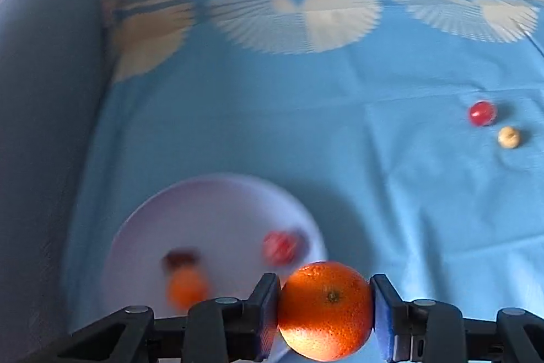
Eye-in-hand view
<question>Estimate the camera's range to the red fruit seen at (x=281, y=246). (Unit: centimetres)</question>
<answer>roughly 35.3 cm</answer>
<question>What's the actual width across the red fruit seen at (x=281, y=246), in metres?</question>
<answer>roughly 0.032 m</answer>
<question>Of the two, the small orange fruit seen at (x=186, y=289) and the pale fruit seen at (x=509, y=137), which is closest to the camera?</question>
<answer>the small orange fruit</answer>
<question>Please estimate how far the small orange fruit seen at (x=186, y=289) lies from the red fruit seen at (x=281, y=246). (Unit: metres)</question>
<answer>roughly 0.091 m</answer>
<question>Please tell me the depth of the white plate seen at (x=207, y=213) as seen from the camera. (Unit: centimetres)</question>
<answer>roughly 38.5 cm</answer>
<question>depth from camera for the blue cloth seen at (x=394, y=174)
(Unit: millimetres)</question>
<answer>roughly 434 mm</answer>
